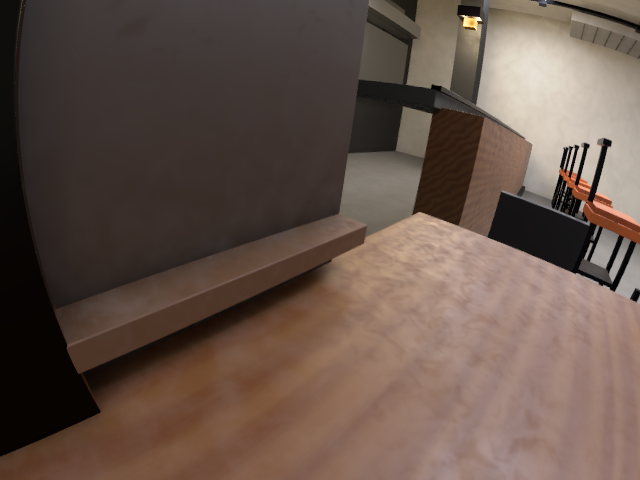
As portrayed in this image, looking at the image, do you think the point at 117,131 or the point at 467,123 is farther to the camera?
the point at 467,123

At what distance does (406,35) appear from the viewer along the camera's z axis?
5.905 m

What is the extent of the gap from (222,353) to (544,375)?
0.370 metres

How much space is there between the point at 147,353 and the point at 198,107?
0.238 meters

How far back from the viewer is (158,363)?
266 millimetres

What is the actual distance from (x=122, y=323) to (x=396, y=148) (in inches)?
337.96

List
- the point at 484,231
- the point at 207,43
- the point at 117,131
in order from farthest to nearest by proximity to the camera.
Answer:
the point at 484,231 → the point at 207,43 → the point at 117,131

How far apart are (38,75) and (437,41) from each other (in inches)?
337.04

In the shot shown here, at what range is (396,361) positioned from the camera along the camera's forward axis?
0.314 meters

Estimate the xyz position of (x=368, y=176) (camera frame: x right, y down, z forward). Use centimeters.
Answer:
(71.7, -93.8, 462.9)

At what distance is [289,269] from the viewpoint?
1.108 feet

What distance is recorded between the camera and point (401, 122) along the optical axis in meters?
7.813

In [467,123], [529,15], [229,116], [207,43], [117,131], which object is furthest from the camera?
[529,15]

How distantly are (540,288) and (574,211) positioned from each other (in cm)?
267.8

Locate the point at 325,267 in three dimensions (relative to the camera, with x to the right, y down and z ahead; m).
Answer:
(0.008, 0.041, 0.482)

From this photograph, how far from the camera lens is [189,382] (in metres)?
0.254

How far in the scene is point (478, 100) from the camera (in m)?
6.368

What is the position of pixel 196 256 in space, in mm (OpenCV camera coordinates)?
(-121, 16, 296)

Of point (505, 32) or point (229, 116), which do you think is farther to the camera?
point (505, 32)

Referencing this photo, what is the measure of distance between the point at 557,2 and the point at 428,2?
3.551 meters

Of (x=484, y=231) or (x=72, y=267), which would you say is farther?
(x=484, y=231)

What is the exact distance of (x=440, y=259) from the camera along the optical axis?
556 mm

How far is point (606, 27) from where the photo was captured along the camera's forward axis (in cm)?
323.7
